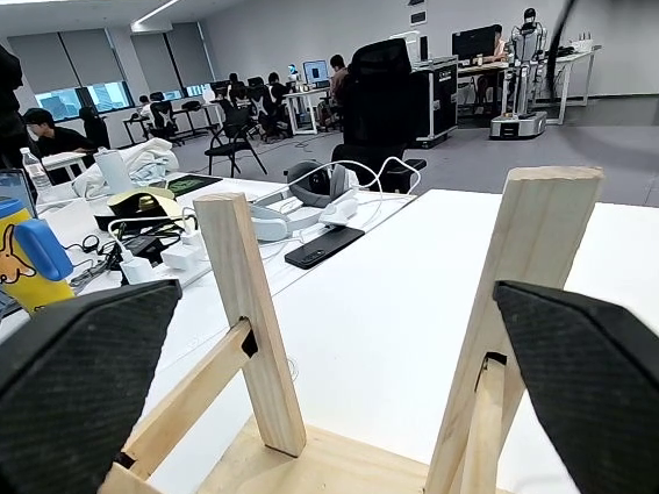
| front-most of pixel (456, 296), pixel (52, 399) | Pixel (52, 399). |
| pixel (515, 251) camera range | 5 inches. |
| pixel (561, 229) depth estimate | 5 inches. |
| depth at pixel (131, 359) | 3 inches. |
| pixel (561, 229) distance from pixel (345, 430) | 11 inches. |
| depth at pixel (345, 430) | 13 inches. |
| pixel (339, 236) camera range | 28 inches. |
